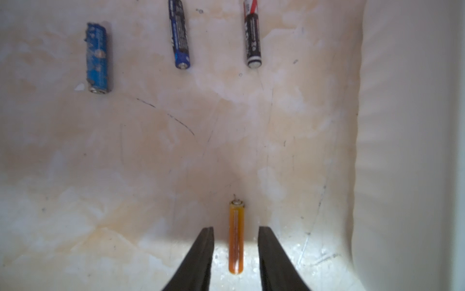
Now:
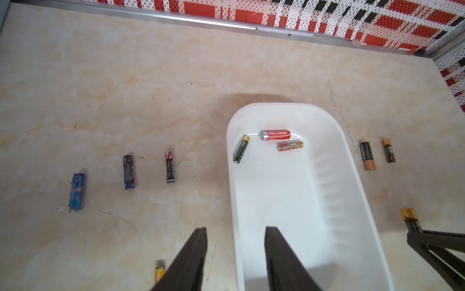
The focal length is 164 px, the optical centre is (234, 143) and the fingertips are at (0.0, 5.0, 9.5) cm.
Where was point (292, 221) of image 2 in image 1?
out of view
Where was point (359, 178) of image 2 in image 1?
out of view
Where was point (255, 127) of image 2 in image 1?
out of view
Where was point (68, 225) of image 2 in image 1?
[93, 113]
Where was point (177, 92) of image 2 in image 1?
out of view
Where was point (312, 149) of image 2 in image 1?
out of view
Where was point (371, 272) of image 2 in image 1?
out of view
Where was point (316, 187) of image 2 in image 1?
out of view
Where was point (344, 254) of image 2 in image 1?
out of view
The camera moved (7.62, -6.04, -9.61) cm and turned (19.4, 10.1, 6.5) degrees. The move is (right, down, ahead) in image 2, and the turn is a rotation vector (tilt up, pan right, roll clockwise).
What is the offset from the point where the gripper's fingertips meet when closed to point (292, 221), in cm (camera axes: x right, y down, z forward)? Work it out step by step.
Match in image 1: out of view, so can't triangulate
Depth by eye ≈ 23.7 cm
Right of the camera ≈ 8.3 cm
Down from the camera ≈ 10.5 cm
Offset = (right, down, depth) - fingertips = (8.3, 10.5, 23.7) - (0.0, 5.0, 9.5) = (8.3, 5.5, 14.2) cm
Between the fingers? no
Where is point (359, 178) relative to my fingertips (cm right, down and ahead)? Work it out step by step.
Match in image 1: out of view, so can't triangulate
Depth by eye ≈ 20.5 cm
Right of the camera ≈ 15.6 cm
Down from the camera ≈ 4.0 cm
Offset = (right, down, depth) - fingertips = (15.6, 4.0, 20.5) - (0.0, 5.0, 9.5) = (15.6, -1.0, 11.0) cm
Between the fingers? no
